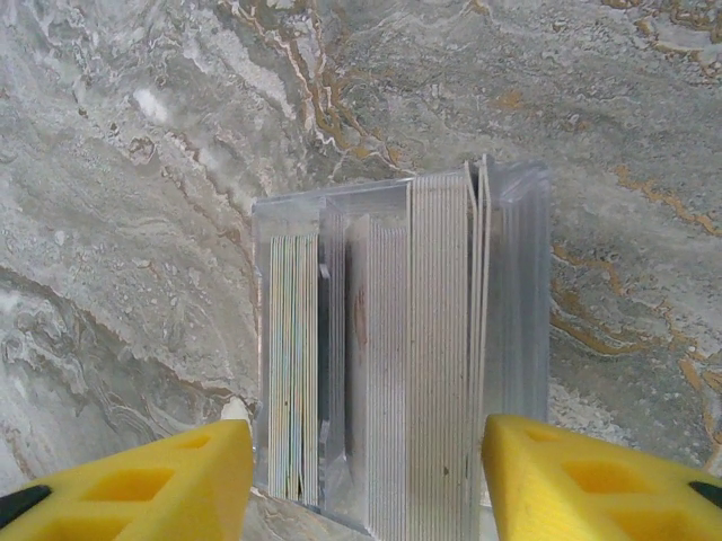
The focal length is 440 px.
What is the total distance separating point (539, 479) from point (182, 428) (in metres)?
0.219

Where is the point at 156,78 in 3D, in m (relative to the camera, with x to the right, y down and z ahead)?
(-0.117, -0.109, 0.247)

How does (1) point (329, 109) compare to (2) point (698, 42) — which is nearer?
(2) point (698, 42)

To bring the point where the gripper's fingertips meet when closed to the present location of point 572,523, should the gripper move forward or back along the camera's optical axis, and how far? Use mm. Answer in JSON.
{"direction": "back", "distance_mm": 37}

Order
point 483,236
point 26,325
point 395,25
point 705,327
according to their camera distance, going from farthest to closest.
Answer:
point 26,325, point 395,25, point 705,327, point 483,236

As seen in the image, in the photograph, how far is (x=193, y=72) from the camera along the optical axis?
0.768 feet

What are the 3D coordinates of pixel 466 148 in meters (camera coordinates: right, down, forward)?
(0.040, -0.047, 0.169)

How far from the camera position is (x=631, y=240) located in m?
0.145

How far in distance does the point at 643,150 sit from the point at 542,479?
0.124 m

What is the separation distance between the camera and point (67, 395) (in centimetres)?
28.5

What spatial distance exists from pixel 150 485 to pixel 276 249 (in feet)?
0.251

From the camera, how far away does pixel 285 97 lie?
0.207 meters

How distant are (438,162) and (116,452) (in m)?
0.250

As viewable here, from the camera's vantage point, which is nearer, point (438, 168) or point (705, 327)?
point (705, 327)

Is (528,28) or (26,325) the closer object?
(528,28)

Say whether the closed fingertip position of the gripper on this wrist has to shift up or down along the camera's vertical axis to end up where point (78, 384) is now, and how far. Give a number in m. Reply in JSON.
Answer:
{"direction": "down", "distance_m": 0.038}

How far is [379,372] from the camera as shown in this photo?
11.1cm

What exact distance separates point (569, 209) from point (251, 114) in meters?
0.152

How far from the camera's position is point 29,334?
12.00 inches

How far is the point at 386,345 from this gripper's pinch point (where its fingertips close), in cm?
2.4

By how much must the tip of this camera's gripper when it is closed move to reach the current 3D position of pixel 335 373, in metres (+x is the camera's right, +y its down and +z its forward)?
(-0.009, -0.007, 0.030)

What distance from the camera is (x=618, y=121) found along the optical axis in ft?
0.480

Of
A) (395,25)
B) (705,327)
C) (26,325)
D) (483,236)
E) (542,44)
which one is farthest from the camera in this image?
(26,325)

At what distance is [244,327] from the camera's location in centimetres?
21.8

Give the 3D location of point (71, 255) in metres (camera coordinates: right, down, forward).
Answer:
(-0.188, -0.010, 0.283)

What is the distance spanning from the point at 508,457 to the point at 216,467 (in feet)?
0.168

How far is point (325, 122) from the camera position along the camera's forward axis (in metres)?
0.197
